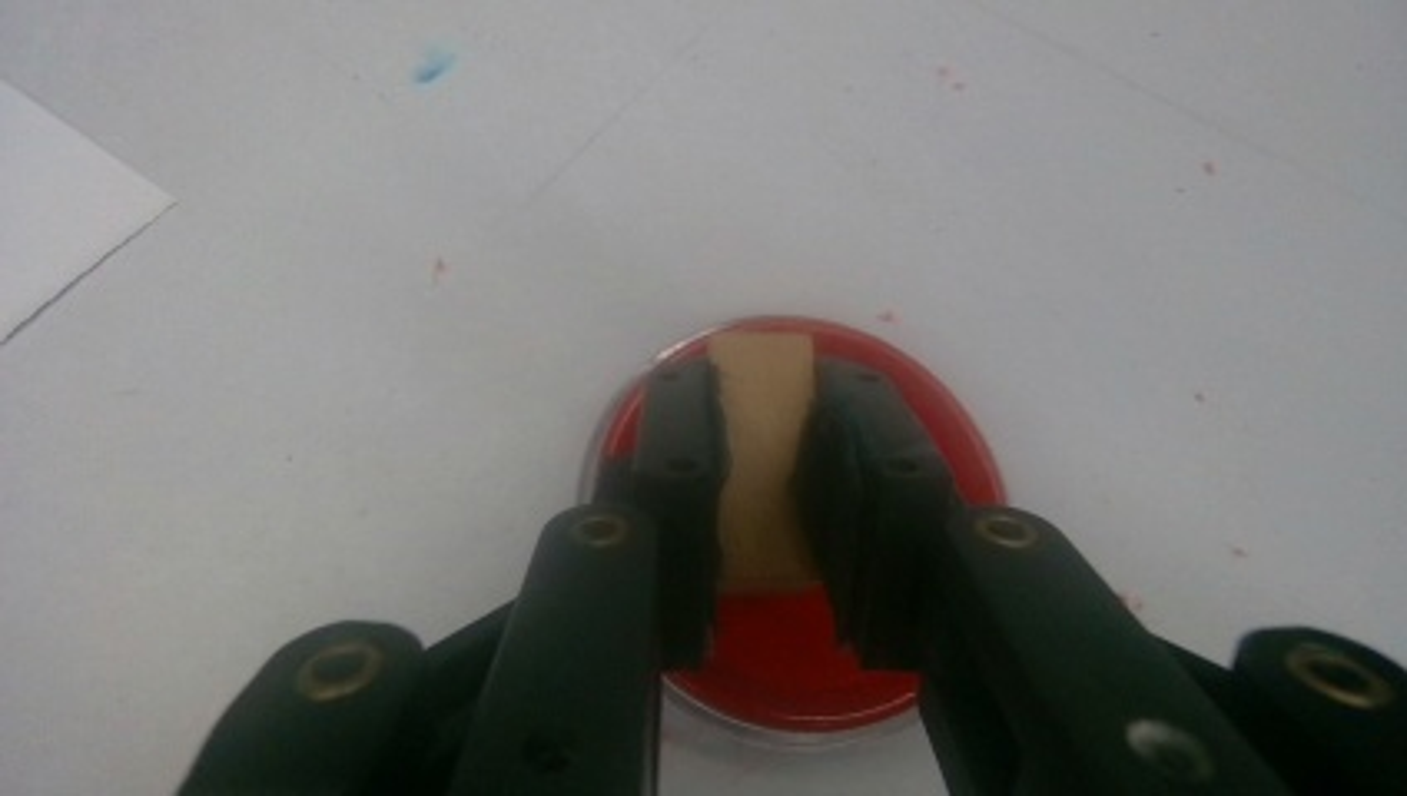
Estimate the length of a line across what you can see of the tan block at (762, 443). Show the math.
Physical span ≈ 3.6 cm
Endpoints: (761, 332), (765, 591)
Apparent span = sqrt((765 - 761)^2 + (591 - 332)^2) = 259 px
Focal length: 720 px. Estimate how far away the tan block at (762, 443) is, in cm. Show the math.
Distance = focal length * physical span / apparent span = 720 * 3.6 / 259 = 10.0 cm
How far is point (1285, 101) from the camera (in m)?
0.21
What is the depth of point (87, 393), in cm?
14.2
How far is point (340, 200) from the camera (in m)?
0.16
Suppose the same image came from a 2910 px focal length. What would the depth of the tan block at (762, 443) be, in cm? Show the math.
Distance = focal length * physical span / apparent span = 2910 * 3.6 / 259 = 40.4 cm
